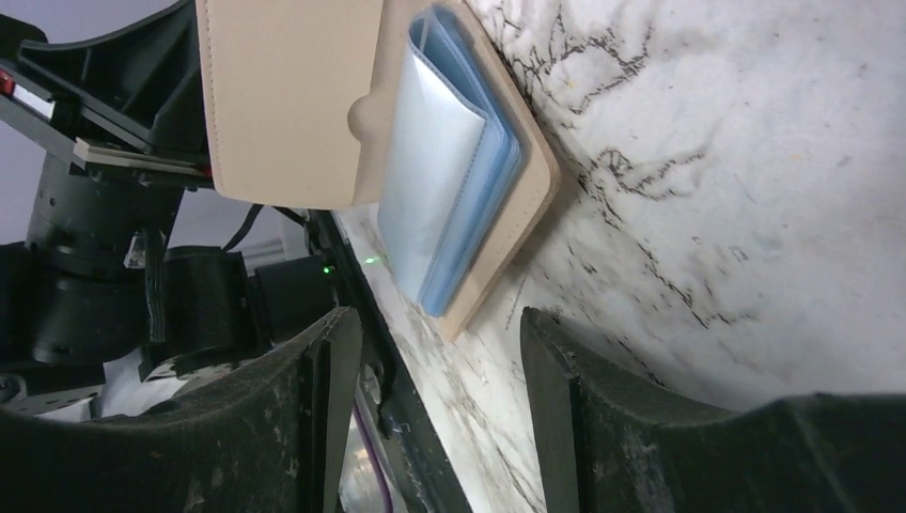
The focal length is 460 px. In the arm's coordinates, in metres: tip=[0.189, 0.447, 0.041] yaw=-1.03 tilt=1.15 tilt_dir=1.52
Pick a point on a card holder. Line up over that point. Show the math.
Card holder: at (454, 159)
Spot straight below the gripper: (511, 300)
Offset right in the image: about -0.006 m
Offset up in the image: about 0.049 m
Image right, in the arm's axes = (cos(yaw), sin(yaw)) = (cos(-1.03), sin(-1.03)) = (0.515, -0.857)
Image up, in the arm's axes = (-sin(yaw), cos(yaw)) = (0.857, 0.515)
Move = offset right * image right + offset up * image up = -0.006 * (0.515, -0.857) + 0.049 * (0.857, 0.515) = (0.039, 0.030) m
Goal = tip + move = (0.189, 0.447) + (0.039, 0.030) = (0.228, 0.477) m
Distance to move = sqrt(0.039^2 + 0.030^2) = 0.049 m
Already lined up (within 0.02 m)? 0.049 >= 0.02, so no
